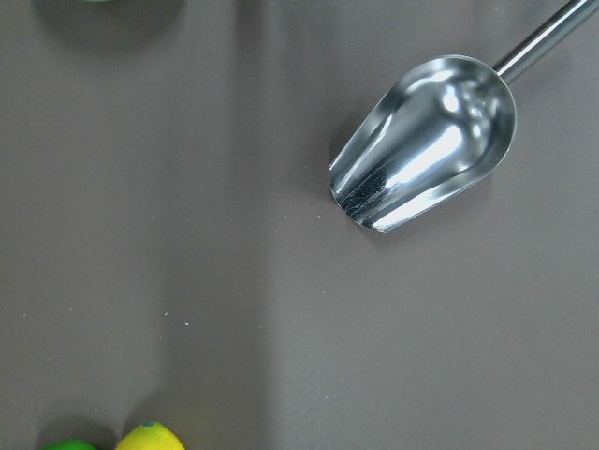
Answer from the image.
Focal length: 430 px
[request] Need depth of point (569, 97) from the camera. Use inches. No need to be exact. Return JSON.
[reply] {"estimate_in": 14}
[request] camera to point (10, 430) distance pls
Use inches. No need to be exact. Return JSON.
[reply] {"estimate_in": 15}
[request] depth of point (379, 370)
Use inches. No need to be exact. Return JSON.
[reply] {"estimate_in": 14}
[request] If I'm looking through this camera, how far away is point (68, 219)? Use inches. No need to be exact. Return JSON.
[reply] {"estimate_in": 15}
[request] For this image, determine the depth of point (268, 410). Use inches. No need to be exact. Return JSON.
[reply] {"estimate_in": 14}
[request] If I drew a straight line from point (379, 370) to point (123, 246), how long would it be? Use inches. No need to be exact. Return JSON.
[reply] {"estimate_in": 10}
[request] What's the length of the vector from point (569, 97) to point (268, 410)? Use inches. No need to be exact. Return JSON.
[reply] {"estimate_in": 14}
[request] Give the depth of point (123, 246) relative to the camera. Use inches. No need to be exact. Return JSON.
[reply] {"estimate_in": 15}
